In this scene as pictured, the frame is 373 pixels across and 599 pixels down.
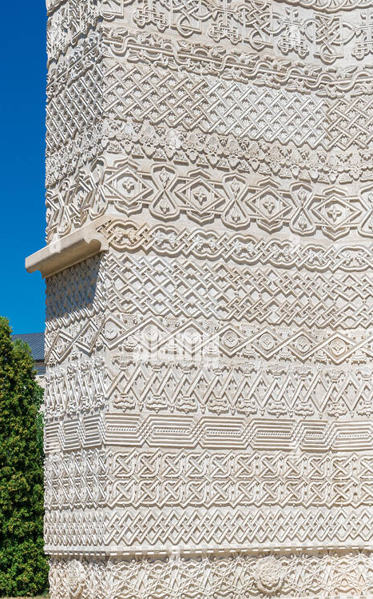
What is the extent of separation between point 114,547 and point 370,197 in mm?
2402

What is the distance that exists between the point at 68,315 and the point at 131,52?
4.46 feet

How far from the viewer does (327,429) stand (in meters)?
5.57

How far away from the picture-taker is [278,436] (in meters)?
5.40

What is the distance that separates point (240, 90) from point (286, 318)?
1236 millimetres

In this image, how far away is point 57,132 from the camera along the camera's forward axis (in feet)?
18.9

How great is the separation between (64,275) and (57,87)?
1.07m

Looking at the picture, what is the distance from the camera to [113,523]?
4.81 m

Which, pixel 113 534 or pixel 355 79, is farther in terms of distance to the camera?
pixel 355 79

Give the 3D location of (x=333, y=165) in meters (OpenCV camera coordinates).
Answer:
(0.82, -0.74, 5.90)

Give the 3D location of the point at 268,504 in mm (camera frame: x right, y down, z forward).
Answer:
(422, 1046, 5284)

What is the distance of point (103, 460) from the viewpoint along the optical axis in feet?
16.0

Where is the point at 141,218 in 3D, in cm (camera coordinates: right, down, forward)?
(-22, -39, 519)

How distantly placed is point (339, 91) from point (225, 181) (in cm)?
98

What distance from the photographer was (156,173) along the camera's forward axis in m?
5.29

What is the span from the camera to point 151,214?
5.22 metres

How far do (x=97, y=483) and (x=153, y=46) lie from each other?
2.22 meters

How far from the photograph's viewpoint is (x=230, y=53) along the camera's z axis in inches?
223

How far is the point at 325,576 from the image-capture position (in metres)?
5.40

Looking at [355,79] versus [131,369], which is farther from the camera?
[355,79]
